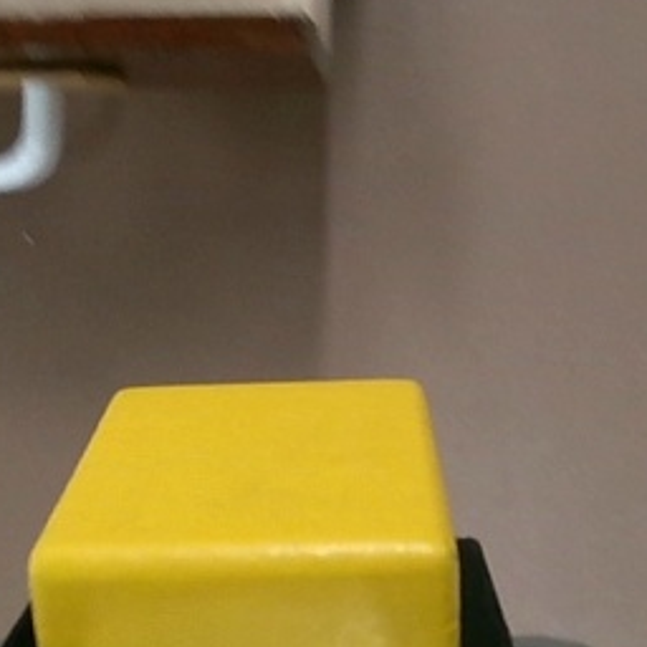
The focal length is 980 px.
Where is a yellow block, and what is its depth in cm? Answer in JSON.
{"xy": [243, 572], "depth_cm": 11.4}
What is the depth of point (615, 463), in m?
0.406
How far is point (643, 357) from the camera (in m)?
0.409
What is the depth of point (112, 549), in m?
0.117
